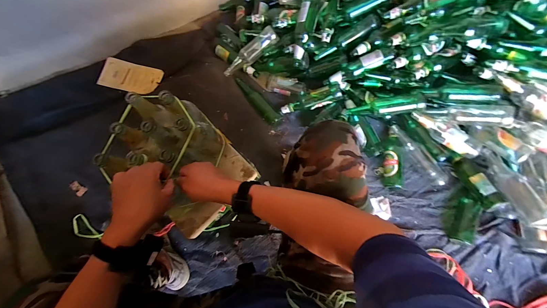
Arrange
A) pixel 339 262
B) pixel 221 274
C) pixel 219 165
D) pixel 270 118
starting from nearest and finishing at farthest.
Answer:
1. pixel 339 262
2. pixel 219 165
3. pixel 221 274
4. pixel 270 118

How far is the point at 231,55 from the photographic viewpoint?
3.468ft

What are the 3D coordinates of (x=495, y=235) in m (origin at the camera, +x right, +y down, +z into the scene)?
(0.739, 0.273, 0.852)

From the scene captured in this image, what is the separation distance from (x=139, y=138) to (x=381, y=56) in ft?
2.690

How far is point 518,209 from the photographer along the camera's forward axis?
0.824m

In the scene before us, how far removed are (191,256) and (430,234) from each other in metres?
0.840

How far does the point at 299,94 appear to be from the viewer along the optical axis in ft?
3.364

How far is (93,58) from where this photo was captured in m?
1.204

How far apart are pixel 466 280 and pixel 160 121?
101.1cm

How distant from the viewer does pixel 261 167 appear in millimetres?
956

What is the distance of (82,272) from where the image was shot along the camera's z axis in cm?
37.2

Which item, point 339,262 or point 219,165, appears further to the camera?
point 219,165

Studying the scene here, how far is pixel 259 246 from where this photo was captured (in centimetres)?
88.2

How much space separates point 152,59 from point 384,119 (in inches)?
39.03

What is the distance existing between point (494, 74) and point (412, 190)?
45.6 cm

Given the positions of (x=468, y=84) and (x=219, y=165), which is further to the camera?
(x=468, y=84)

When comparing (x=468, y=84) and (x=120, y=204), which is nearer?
(x=120, y=204)

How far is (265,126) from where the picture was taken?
1005mm

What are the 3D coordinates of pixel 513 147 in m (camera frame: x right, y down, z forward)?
(0.746, -0.021, 0.796)

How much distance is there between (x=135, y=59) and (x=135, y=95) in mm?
678

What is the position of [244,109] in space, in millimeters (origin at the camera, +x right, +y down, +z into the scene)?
(-121, -184, 1028)

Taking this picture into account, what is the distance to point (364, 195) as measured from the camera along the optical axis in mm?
437

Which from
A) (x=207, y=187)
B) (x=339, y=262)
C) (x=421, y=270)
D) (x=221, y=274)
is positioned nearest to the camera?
(x=421, y=270)
